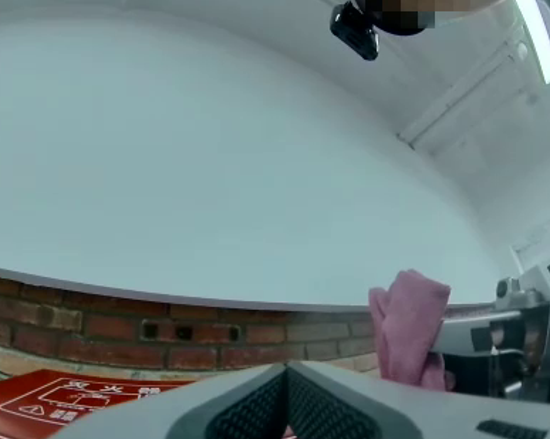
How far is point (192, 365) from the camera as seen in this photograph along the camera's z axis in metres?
0.384

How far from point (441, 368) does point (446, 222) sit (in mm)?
1311

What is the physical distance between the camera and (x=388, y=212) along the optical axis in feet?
2.516

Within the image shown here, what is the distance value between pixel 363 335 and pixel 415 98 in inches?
67.28

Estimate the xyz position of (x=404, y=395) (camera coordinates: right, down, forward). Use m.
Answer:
(0.049, 0.065, 0.056)

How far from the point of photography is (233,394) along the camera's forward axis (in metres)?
0.068

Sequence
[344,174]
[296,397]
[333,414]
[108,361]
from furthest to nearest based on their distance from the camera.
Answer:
[344,174]
[108,361]
[296,397]
[333,414]

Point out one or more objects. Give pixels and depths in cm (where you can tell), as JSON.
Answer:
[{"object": "red box", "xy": [46, 408]}, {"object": "cloth", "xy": [412, 326], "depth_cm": 14.7}]

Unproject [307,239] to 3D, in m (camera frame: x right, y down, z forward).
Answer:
(0.079, 0.047, 0.514)

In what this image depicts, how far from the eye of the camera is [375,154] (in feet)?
3.208

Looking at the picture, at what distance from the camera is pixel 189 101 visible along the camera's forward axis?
574 millimetres

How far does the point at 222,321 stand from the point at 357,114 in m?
1.235

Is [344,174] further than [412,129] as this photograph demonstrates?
No

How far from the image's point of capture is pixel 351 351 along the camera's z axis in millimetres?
569

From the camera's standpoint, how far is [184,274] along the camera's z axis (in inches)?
13.82

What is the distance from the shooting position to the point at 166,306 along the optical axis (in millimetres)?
427

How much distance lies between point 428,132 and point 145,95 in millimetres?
1923

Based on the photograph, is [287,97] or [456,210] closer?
[287,97]
